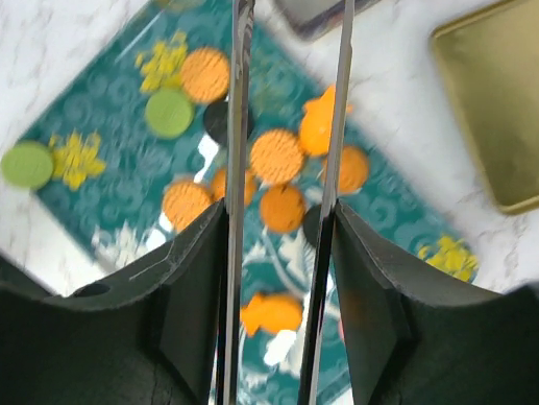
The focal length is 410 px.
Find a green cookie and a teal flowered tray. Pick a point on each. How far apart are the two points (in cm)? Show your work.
Green cookie: at (27, 165), depth: about 38.4 cm
Teal flowered tray: at (115, 170), depth: about 39.0 cm
Gap across the image: about 8.2 cm
Depth gap = 39.0 - 38.4 = 0.6 cm
Straight-line distance = sqrt(gap across the image^2 + depth gap^2) = sqrt(8.2^2 + 0.6^2) = 8.2 cm
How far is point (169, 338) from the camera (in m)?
0.071
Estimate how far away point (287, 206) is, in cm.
36.4
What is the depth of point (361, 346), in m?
0.091
